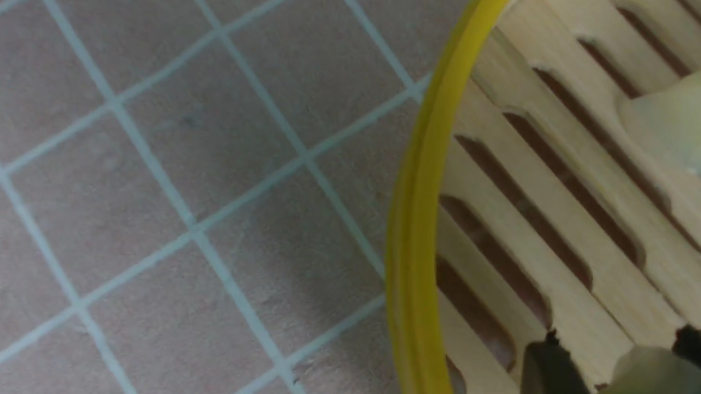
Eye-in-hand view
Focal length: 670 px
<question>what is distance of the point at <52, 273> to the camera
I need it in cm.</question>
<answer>18.3 centimetres</answer>
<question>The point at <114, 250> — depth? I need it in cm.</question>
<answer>18.3 centimetres</answer>
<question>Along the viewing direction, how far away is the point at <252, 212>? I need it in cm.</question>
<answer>18.2 centimetres</answer>
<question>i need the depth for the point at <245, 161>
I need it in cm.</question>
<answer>18.5 centimetres</answer>
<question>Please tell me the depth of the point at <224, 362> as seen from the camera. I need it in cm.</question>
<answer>17.5 centimetres</answer>
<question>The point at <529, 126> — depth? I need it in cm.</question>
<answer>17.5 centimetres</answer>
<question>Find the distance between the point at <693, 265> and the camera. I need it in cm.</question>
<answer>16.3 centimetres</answer>
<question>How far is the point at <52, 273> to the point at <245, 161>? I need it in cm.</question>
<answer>6.1 centimetres</answer>
